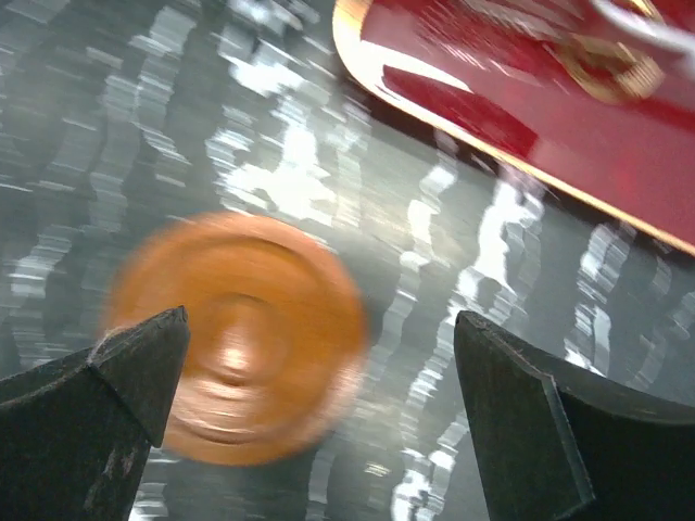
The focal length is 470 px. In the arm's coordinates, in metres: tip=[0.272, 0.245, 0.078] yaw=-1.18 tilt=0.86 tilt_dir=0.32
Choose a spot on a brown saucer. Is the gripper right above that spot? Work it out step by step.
Brown saucer: at (262, 287)
Going straight down, the gripper lands at: (310, 302)
Gap right in the image ≈ -0.021 m
Gap up in the image ≈ 0.007 m
Image right, in the arm's axes = (cos(yaw), sin(yaw)) = (cos(-1.18), sin(-1.18)) = (0.381, -0.925)
Image up, in the arm's axes = (-sin(yaw), cos(yaw)) = (0.925, 0.381)
Move = gap right × image right + gap up × image up = -0.021 × (0.381, -0.925) + 0.007 × (0.925, 0.381) = (-0.002, 0.022) m
Target = tip + move = (0.272, 0.245) + (-0.002, 0.022) = (0.270, 0.267) m
Distance to move = √((-0.002)² + 0.022²) = 0.022 m
Lined up (within 0.02 m)? 0.022 ≥ 0.02, so no
